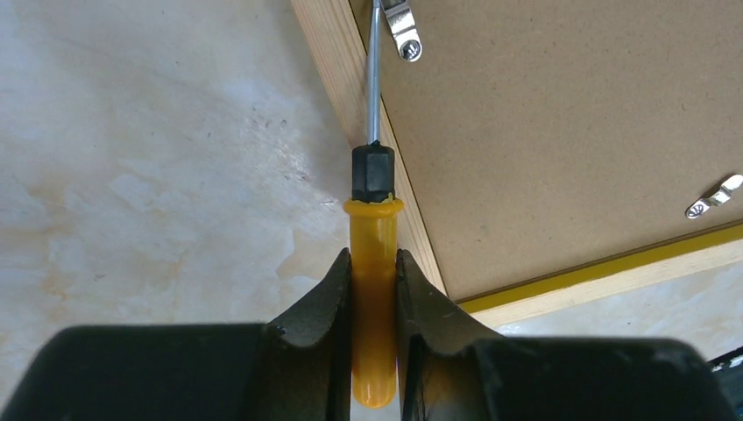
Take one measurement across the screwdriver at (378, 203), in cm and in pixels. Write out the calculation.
Physical span ≈ 1.8 cm
Edge pixels: (344, 203), (402, 203)
Span in the image = 402 - 344 = 58 px
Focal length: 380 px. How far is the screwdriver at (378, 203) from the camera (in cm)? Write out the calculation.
Distance = focal length · physical span / span in the image = 380 · 1.8 / 58 = 11.8 cm
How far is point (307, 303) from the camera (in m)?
0.10
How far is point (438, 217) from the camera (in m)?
0.17
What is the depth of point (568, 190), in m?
0.16
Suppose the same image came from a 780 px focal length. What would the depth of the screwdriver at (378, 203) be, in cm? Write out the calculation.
Distance = focal length · physical span / span in the image = 780 · 1.8 / 58 = 24.2 cm
